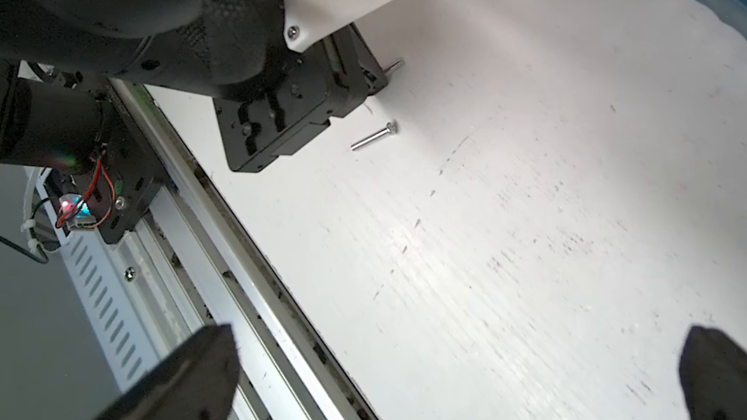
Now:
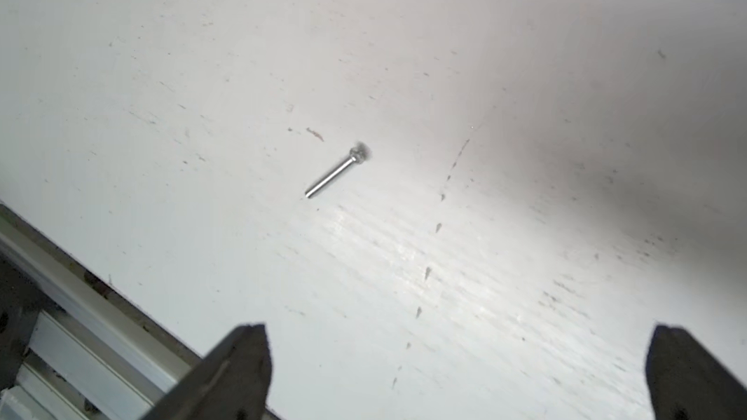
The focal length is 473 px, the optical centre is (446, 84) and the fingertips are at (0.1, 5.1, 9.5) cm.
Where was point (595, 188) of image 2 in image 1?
[545, 191]
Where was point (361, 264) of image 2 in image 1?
[375, 205]
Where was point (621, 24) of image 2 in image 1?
[590, 80]
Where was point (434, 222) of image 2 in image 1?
[431, 188]
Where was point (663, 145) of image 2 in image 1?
[599, 171]
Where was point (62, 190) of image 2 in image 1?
[199, 107]
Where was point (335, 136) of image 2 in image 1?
[380, 112]
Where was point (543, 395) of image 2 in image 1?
[474, 332]
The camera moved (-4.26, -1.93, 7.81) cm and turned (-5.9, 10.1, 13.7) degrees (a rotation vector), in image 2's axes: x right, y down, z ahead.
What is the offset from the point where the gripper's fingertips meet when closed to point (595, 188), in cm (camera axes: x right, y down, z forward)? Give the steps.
Match in image 1: (545, 191)
Lens distortion: small
With the camera's turn undone = (545, 191) rotated by (5.9, -10.1, -13.7) degrees = (476, 124)
Disparity in x = 476 - 595 = -119 px
Pixels from centre = 476 - 446 = 30 px
Depth = (focal length · move right - pixels from centre · move ahead) / disparity = (473 · (-4.26) - 30 · 7.81) / (-119) = (-2014.98 - 234.3) / (-119) = -2249.28 / (-119) = 18.9 cm
Right of the camera ≈ 6.0 cm
Down from the camera ≈ 3.9 cm
Offset = (right, down, depth) - fingertips = (6.0, 3.9, 18.9) - (0.1, 5.1, 9.5) = (5.9, -1.2, 9.4) cm
Between the fingers? no
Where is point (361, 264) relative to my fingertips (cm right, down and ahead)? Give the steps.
Match in image 1: (375, 205)
Lens distortion: small
With the camera's turn undone = (375, 205) rotated by (5.9, -10.1, -13.7) degrees = (316, 182)
Disparity in y = 182 - 264 = -82 px
Pixels from centre = 182 - 84 = 98 px
Depth = (focal length · move down - pixels from centre · move ahead) / disparity = (473 · (-1.93) - 98 · 7.81) / (-82) = (-912.89 - 765.38) / (-82) = -1678.27 / (-82) = 20.5 cm
Right of the camera ≈ -3.7 cm
Down from the camera ≈ 7.3 cm
Offset = (right, down, depth) - fingertips = (-3.7, 7.3, 20.5) - (0.1, 5.1, 9.5) = (-3.8, 2.2, 11.0) cm
Between the fingers? no
